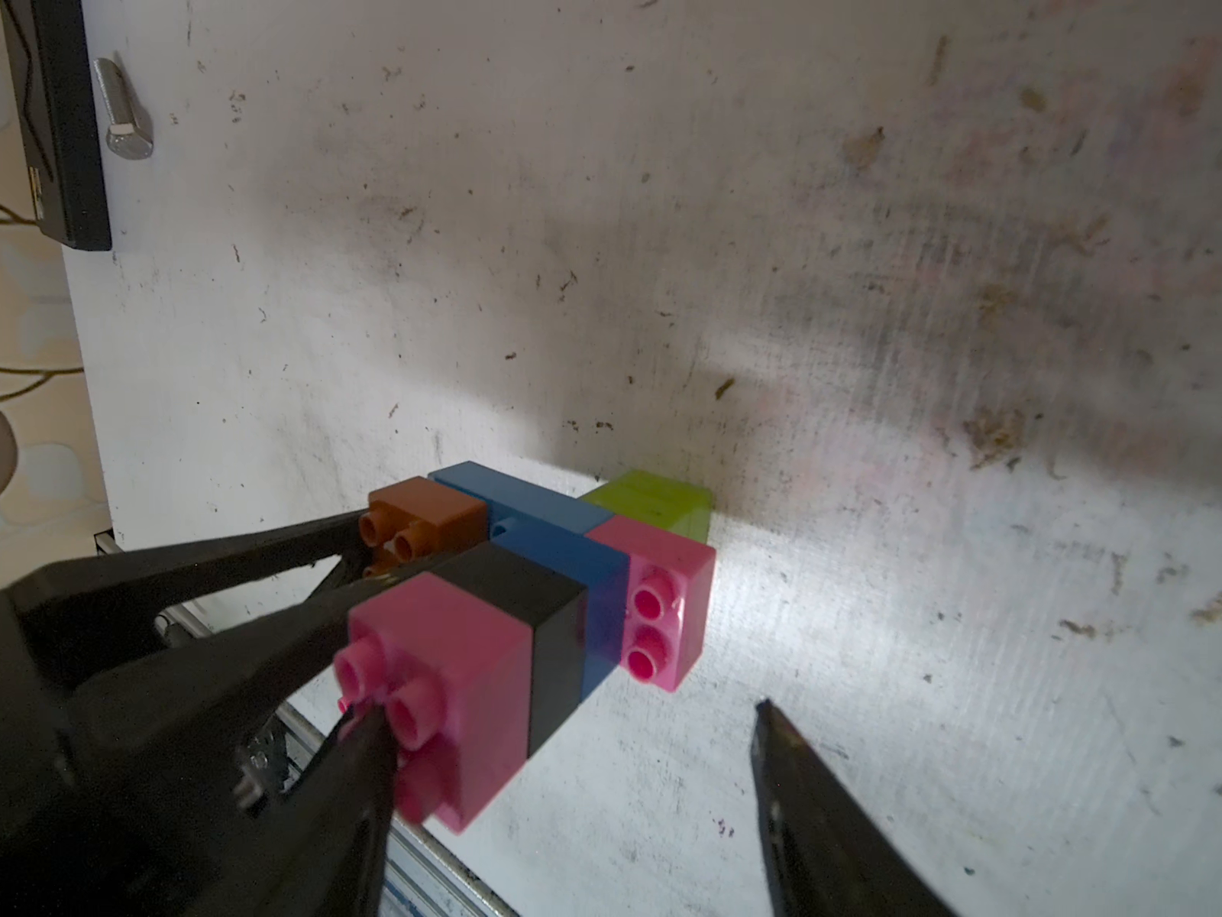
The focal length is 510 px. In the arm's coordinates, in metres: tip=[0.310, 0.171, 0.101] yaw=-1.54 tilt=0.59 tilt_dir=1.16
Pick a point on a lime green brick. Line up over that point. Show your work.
Lime green brick: pixel (656, 500)
Going straight down, the gripper lands at: (668, 625)
Offset right in the picture ≈ -0.020 m
Offset up in the picture ≈ 0.017 m
Picture right, in the arm's axes = (cos(yaw), sin(yaw)) = (cos(-1.54), sin(-1.54)) = (0.031, -1.000)
Picture up, in the arm's axes = (-sin(yaw), cos(yaw)) = (1.000, 0.031)
Move = offset right × picture right + offset up × picture up = -0.020 × (0.031, -1.000) + 0.017 × (1.000, 0.031) = (0.016, 0.021) m
Target = tip + move = (0.310, 0.171) + (0.016, 0.021) = (0.326, 0.192) m
Distance to move = √(0.016² + 0.021²) = 0.026 m
Lined up before moving (within 0.02 m)? 0.026 ≥ 0.02, so no
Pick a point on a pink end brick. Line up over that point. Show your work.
Pink end brick: pixel (457, 699)
Going straight down, the gripper lands at: (668, 625)
Offset right in the picture ≈ -0.017 m
Offset up in the picture ≈ 0.010 m (measured in the arm's xy plane; from this camera angle, the point appears below the landing spot)
Picture right, in the arm's axes = (cos(yaw), sin(yaw)) = (cos(-1.54), sin(-1.54)) = (0.031, -1.000)
Picture up, in the arm's axes = (-sin(yaw), cos(yaw)) = (1.000, 0.031)
Move = offset right × picture right + offset up × picture up = -0.017 × (0.031, -1.000) + 0.010 × (1.000, 0.031) = (0.009, 0.017) m
Target = tip + move = (0.310, 0.171) + (0.009, 0.017) = (0.319, 0.188) m
Distance to move = √(0.009² + 0.017²) = 0.019 m
Lined up before moving (within 0.02 m)? 0.019 < 0.02, so yes
